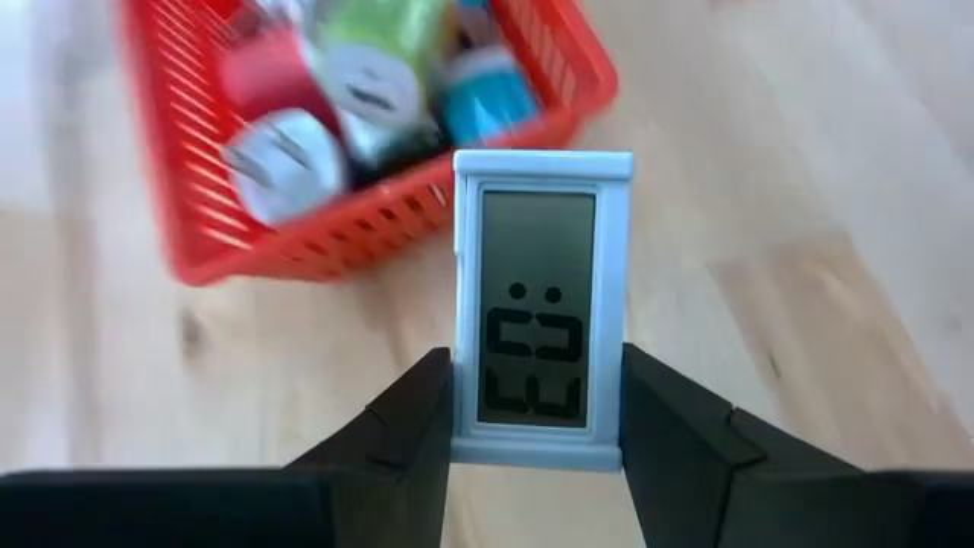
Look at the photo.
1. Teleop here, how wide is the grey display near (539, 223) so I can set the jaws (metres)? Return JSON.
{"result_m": 0.020}
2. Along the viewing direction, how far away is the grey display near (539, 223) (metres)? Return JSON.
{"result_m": 0.090}
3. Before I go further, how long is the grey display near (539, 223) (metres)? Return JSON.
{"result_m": 0.042}
